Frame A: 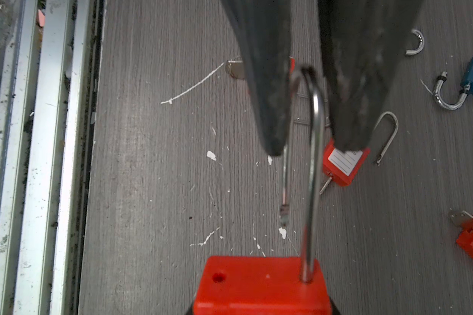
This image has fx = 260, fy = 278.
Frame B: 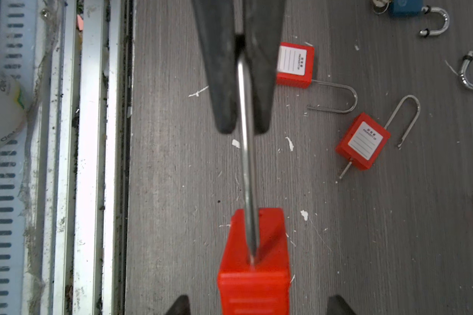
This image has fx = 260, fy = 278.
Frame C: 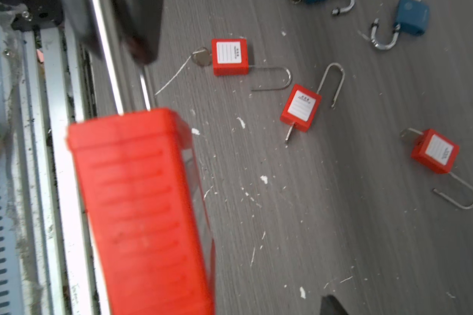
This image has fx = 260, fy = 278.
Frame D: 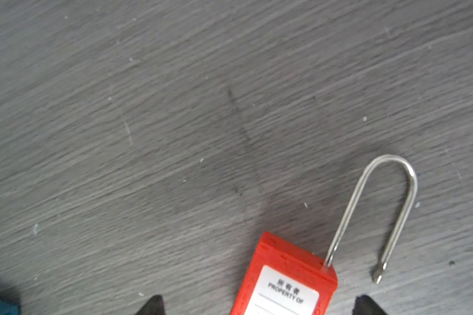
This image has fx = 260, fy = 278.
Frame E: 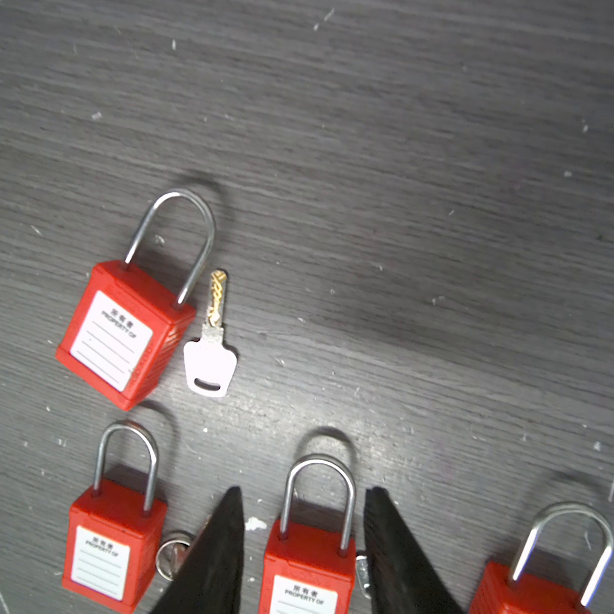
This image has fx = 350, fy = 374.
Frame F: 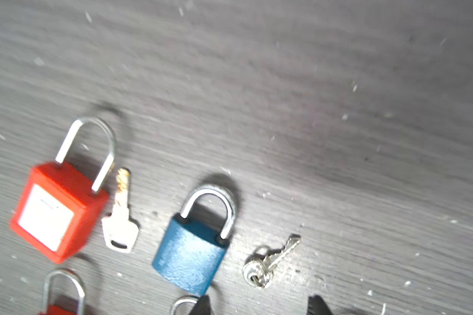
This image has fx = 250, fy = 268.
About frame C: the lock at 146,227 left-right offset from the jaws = Left 2.2 centimeters
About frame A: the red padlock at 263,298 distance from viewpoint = 7.1 centimeters
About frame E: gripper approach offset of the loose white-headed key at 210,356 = 6.9 centimeters
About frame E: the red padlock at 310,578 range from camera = 14.5 centimeters
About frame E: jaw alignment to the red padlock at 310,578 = Right 0.2 centimeters and down 7.3 centimeters
